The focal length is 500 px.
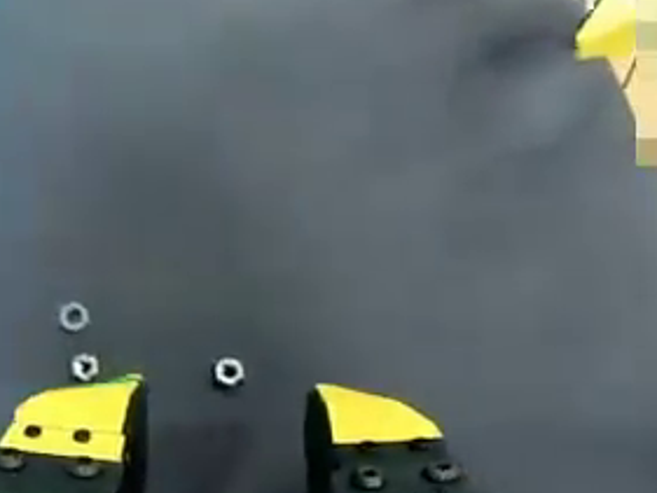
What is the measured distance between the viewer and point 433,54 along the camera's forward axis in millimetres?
231

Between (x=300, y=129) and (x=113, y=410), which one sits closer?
(x=113, y=410)

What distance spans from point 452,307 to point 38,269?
0.468 feet

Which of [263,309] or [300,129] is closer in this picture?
[263,309]

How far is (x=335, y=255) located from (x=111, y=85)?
4.78 inches

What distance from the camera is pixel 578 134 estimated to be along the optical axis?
0.22 meters

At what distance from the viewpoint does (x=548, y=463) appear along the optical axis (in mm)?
147

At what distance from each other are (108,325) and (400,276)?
0.323 ft

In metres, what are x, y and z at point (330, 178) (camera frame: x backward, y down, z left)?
(-0.186, -0.025, -0.001)

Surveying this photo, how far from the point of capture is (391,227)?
0.18 metres

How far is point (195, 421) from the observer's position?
0.450ft

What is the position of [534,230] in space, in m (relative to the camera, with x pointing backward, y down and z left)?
(-0.190, -0.004, -0.084)

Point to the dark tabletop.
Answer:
[358, 106]

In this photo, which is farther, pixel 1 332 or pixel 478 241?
pixel 478 241

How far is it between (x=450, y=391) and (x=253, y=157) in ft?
0.36

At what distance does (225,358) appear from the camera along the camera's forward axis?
14.8 cm

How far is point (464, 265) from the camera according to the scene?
0.582 ft

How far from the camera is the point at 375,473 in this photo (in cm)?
7.6
